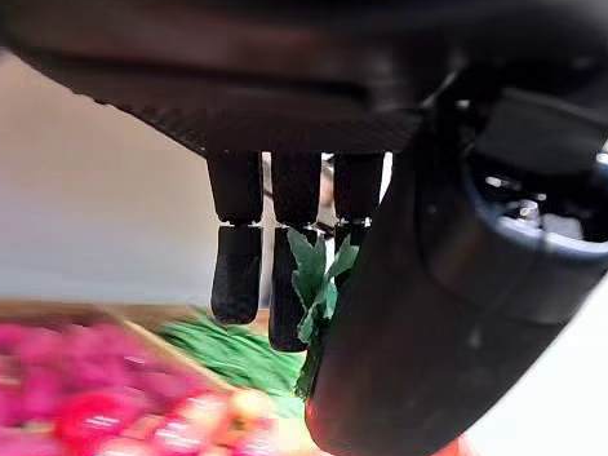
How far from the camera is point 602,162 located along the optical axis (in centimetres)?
5.1

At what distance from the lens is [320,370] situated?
0.084 m

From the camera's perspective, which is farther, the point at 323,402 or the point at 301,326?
the point at 301,326

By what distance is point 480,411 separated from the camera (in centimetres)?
6.3

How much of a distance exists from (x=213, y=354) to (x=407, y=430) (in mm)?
631

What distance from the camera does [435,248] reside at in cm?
5.0

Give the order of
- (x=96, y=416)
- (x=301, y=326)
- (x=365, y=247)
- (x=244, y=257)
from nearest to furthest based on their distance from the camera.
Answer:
(x=365, y=247), (x=301, y=326), (x=244, y=257), (x=96, y=416)

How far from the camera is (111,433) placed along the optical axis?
14.69 inches

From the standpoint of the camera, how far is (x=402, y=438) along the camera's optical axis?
0.238 feet

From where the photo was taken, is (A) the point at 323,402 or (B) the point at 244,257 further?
(B) the point at 244,257

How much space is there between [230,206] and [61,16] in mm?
95

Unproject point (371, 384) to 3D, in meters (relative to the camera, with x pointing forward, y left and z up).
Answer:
(0.068, -0.012, -0.028)

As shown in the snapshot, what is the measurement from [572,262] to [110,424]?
439mm

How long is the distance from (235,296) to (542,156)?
0.376ft

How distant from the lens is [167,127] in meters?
0.088

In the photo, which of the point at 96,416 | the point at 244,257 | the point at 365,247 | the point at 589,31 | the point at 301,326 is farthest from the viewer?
the point at 96,416

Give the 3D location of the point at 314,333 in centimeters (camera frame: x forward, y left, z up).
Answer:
(10.7, -0.3, -3.0)

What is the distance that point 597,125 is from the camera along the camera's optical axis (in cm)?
4.7

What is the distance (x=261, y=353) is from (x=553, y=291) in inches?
28.79

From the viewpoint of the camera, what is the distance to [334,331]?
75mm

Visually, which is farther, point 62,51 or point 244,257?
point 244,257

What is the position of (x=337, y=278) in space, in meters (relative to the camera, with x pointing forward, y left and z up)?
(0.112, -0.010, -0.015)

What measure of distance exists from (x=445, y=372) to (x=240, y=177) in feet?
0.318
